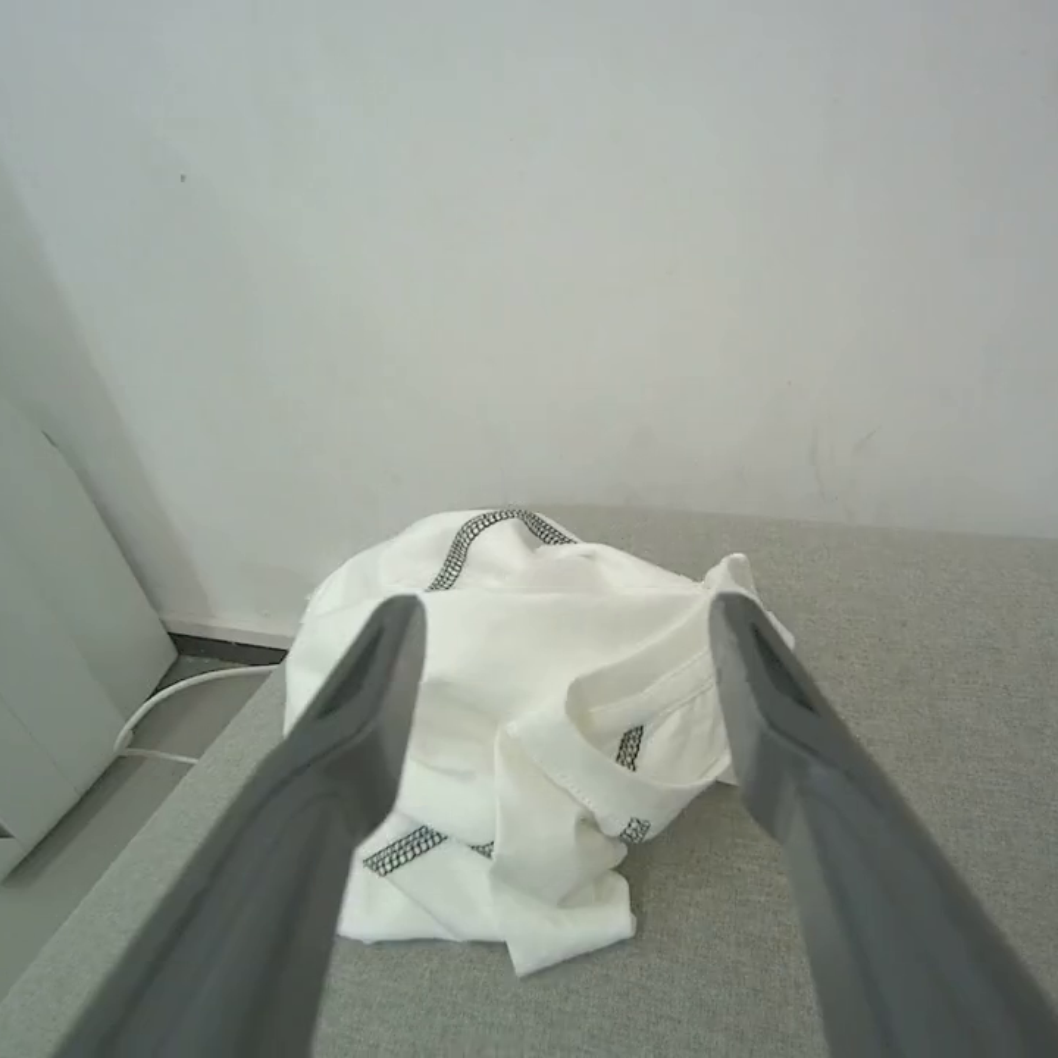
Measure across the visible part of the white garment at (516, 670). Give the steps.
True size: about 16.3 cm
Edge pixels: (462, 939), (547, 520)
Apparent size = sqrt((547 - 462)^2 + (939 - 520)^2) = 428 px
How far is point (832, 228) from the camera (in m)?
0.49
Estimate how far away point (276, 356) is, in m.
0.68
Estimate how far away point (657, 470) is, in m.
0.64
